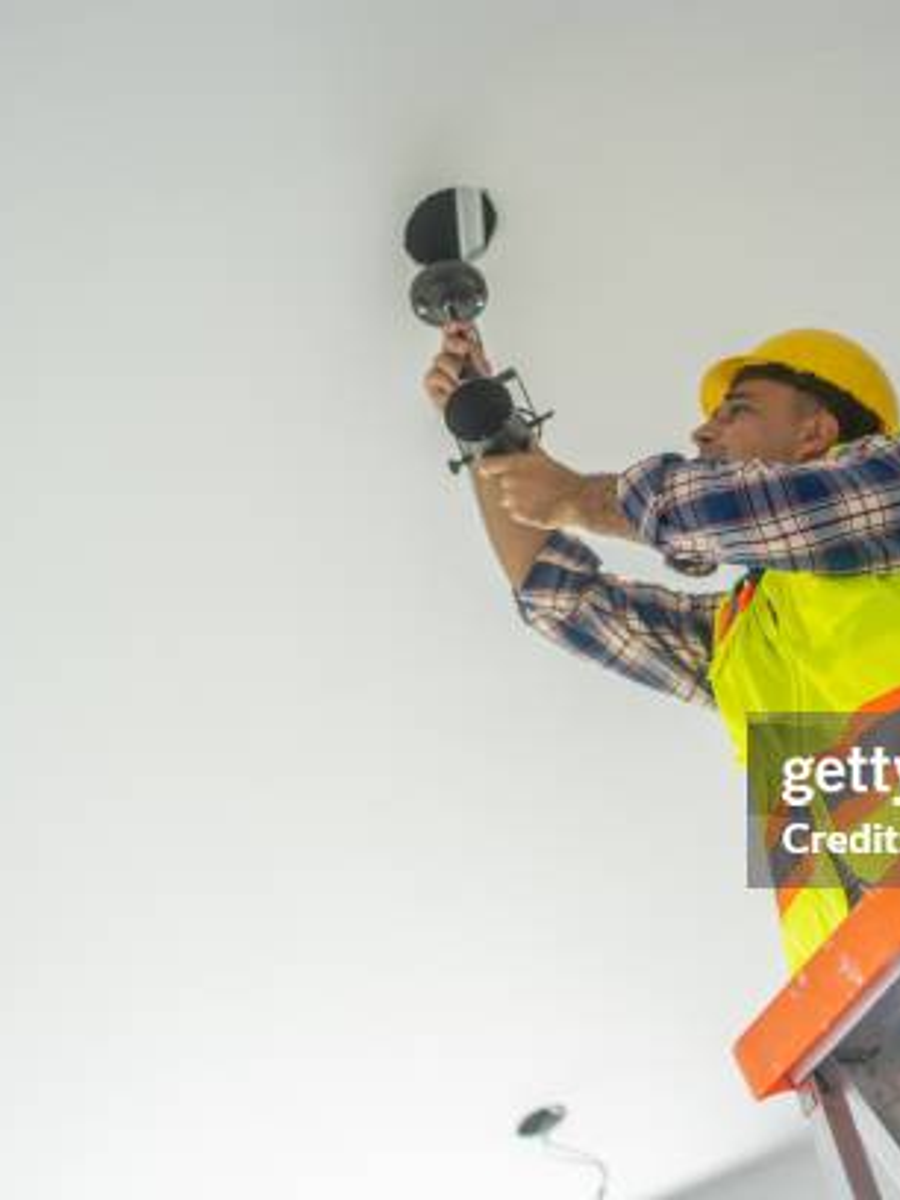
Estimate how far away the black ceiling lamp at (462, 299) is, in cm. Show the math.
Edges: (433, 191), (503, 451)
Actual span ~ 31.6 cm
Apparent span = sqrt((503 - 433)**2 + (451 - 191)**2) = 269 px
Focal length ~ 1100 px
Distance = focal length * actual span / apparent span = 1100 * 31.6 / 269 = 129.2 cm
